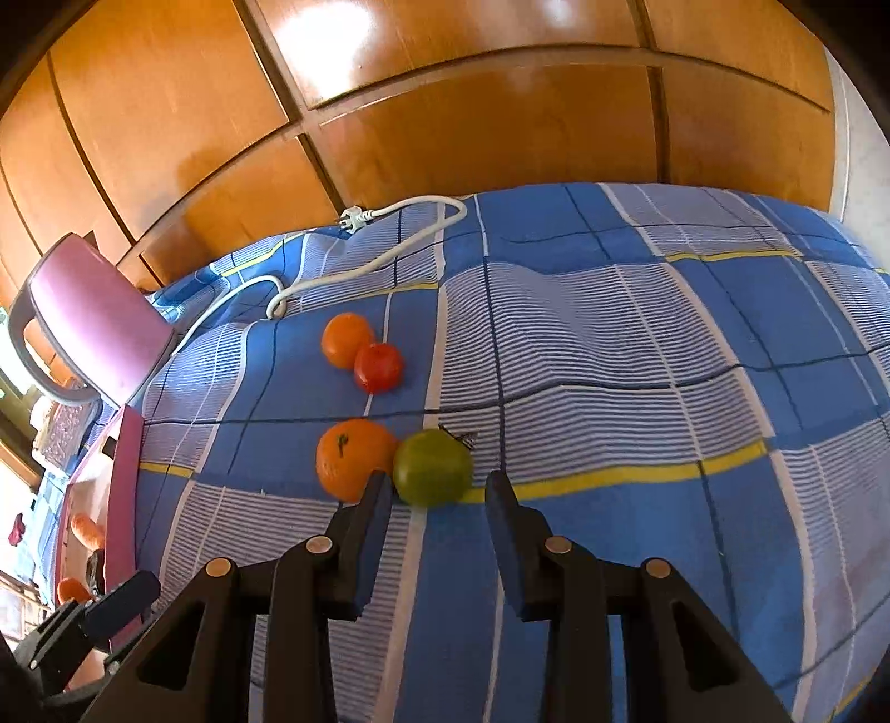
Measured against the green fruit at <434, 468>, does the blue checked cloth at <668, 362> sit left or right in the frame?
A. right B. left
A
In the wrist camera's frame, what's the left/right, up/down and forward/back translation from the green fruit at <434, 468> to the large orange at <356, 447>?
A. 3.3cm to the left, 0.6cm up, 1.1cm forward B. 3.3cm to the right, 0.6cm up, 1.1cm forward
A
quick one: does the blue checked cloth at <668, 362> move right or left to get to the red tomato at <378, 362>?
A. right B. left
B
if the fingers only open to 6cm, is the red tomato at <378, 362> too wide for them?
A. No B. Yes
A
